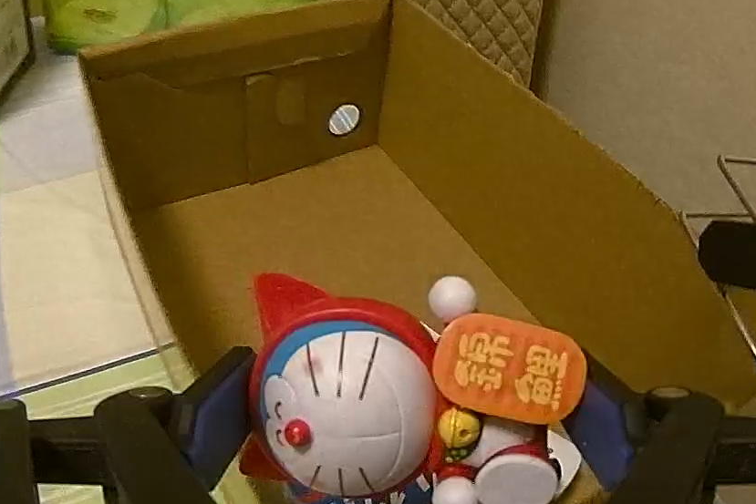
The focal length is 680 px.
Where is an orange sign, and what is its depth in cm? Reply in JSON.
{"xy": [501, 367], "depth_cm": 12.7}
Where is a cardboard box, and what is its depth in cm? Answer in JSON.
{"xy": [233, 179], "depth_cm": 46.5}
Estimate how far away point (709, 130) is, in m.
0.82
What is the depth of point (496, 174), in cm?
40.8
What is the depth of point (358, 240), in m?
0.45
